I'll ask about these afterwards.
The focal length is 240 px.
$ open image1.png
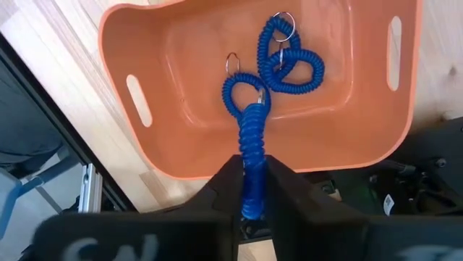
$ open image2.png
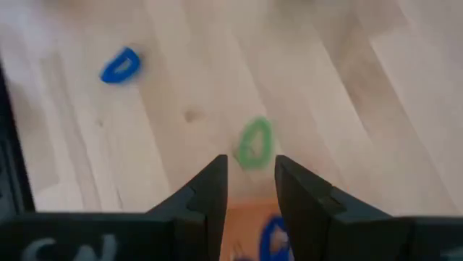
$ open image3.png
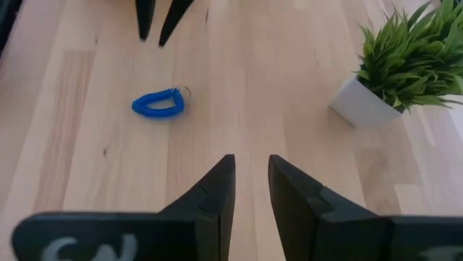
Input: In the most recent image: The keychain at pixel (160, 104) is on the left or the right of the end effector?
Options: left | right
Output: left
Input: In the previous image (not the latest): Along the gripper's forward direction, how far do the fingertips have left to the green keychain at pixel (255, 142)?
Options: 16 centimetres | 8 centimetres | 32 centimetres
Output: 16 centimetres
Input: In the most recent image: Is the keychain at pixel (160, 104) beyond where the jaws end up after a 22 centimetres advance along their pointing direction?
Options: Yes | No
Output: No
